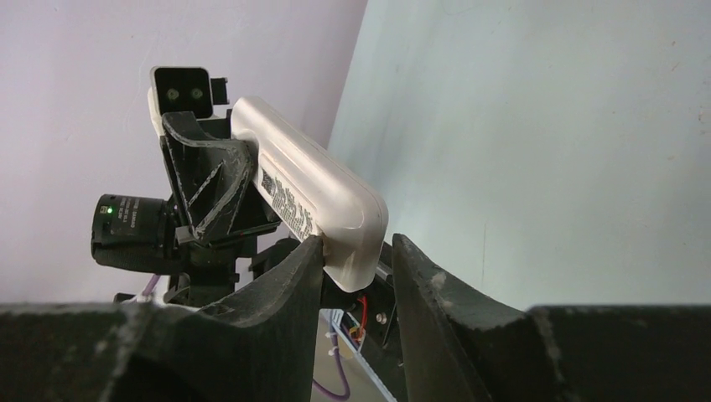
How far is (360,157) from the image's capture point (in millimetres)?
586

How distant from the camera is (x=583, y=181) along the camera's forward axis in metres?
0.277

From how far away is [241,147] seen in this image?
185 mm

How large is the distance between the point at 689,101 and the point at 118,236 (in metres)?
0.417

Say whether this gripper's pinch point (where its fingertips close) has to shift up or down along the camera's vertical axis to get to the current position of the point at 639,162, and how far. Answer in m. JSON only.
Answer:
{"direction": "up", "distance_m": 0.045}

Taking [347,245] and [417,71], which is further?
[417,71]

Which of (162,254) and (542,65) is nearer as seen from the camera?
(162,254)

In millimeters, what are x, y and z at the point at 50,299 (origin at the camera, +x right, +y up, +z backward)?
(-523, -165, -607)

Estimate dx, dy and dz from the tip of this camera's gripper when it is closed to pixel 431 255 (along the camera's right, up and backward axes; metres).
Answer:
(0.084, -0.044, -0.261)

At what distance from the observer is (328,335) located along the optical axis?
0.561 metres

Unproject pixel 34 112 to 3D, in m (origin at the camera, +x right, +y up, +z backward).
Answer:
(-0.489, 0.136, -0.540)

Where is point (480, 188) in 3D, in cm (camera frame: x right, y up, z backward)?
(12.4, 1.4, -36.3)

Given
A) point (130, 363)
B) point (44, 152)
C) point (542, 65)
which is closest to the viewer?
point (130, 363)

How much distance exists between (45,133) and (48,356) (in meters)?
0.702

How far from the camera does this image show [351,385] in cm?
48.6

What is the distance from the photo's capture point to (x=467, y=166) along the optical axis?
15.16 inches

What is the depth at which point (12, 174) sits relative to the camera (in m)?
0.545

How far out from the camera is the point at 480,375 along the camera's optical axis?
0.175ft

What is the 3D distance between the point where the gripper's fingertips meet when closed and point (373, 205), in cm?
2.1

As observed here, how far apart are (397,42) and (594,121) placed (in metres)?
0.352

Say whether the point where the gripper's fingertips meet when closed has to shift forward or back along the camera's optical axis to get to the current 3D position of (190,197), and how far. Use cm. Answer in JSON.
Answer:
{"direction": "forward", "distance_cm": 8.5}

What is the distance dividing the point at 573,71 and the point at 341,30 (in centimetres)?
54.3

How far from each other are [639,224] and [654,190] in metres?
0.024

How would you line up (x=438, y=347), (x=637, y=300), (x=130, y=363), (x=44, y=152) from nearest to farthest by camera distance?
(x=130, y=363), (x=438, y=347), (x=637, y=300), (x=44, y=152)

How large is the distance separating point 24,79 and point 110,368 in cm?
71.1

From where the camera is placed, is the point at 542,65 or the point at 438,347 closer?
the point at 438,347

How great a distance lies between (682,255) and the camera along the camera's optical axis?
0.717 feet
